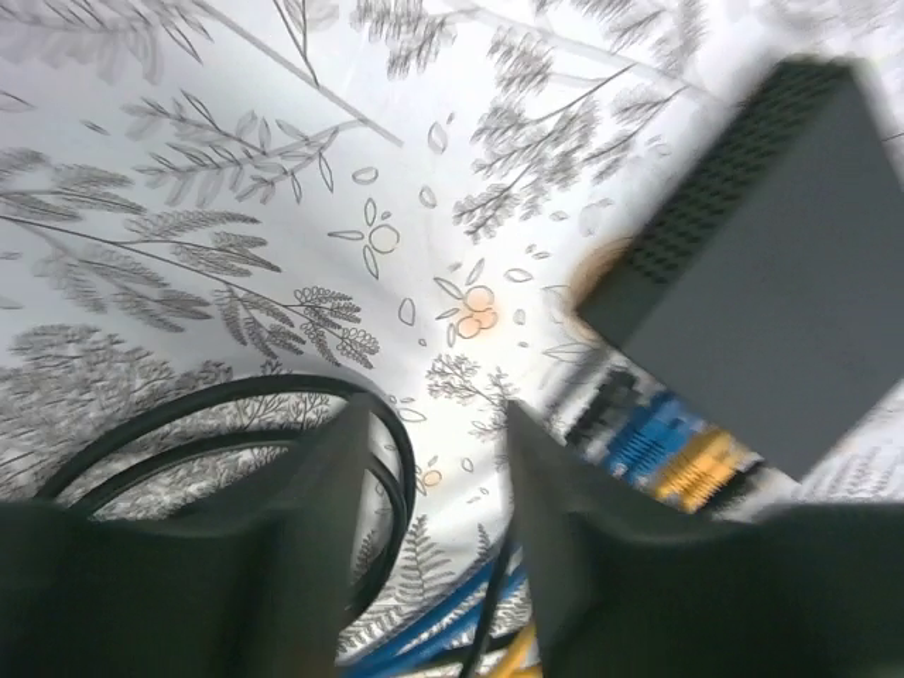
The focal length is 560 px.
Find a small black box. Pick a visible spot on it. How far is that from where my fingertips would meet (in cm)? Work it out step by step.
Where the fingertips would meet: at (435, 411), depth ≈ 14.9 cm
Small black box: at (754, 295), depth ≈ 17.3 cm
Forward = object depth − fingertip depth = 17.3 − 14.9 = 2.4 cm
Right of the fingertips ≈ 10.0 cm
Down from the fingertips ≈ -3.3 cm
Distance = √(forward² + right² + down²) = √(2.4² + 10.0² + (-3.3)²) = 10.8 cm
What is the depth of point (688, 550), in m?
0.04
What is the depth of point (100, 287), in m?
0.13
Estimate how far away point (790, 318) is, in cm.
18.5
